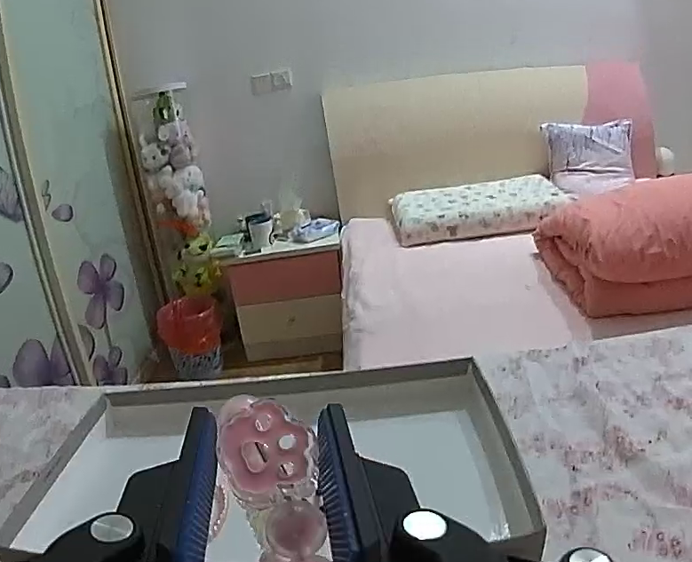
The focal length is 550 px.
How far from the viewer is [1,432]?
0.46 m

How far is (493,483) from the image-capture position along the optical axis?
0.34 meters

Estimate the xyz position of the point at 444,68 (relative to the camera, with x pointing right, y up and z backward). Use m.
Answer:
(0.444, 0.905, -2.217)

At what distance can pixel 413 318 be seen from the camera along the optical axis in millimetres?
1375

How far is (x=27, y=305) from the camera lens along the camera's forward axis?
4.777 feet

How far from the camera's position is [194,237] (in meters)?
2.26

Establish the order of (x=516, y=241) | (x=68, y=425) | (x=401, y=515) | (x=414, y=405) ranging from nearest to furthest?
(x=401, y=515) → (x=414, y=405) → (x=68, y=425) → (x=516, y=241)

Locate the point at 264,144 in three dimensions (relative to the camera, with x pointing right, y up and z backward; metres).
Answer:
(-0.346, 0.595, -2.313)

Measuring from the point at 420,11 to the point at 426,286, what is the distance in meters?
1.31

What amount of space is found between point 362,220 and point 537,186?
2.448ft

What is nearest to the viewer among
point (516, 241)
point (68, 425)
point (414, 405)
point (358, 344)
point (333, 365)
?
point (414, 405)

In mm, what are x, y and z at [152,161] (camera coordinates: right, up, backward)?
(-789, 500, -2127)

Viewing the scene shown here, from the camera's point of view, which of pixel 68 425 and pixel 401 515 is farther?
pixel 68 425

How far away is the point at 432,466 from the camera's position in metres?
0.36

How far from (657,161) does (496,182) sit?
839mm

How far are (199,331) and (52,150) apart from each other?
899 mm

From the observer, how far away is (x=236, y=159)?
2.33 m

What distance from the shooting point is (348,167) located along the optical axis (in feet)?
7.46

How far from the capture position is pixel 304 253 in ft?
6.83

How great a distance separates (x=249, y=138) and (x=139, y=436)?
2027 mm

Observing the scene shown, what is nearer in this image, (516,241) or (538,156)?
(516,241)

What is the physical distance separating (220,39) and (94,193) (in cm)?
87.0
